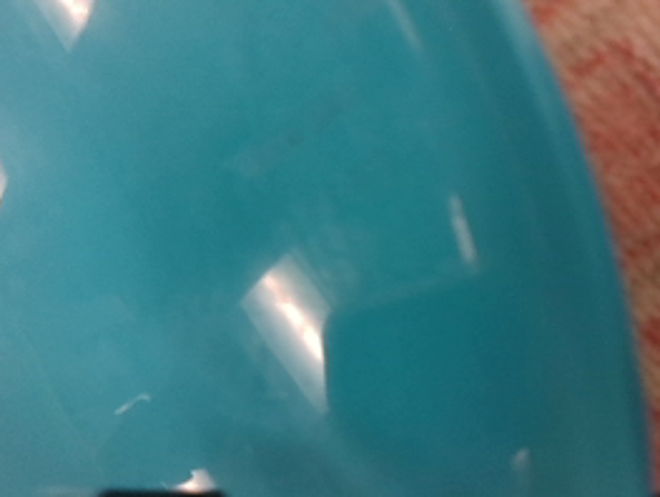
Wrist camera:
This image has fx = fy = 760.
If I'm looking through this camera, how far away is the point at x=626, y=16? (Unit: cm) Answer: 6.6 centimetres
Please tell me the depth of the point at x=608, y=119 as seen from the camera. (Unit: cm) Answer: 6.9 centimetres
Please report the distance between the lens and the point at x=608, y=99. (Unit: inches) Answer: 2.7 inches
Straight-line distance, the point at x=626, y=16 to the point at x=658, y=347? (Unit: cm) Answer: 3.1 centimetres
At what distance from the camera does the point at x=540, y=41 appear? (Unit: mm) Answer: 70 millimetres
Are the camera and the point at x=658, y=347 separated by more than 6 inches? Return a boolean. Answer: false
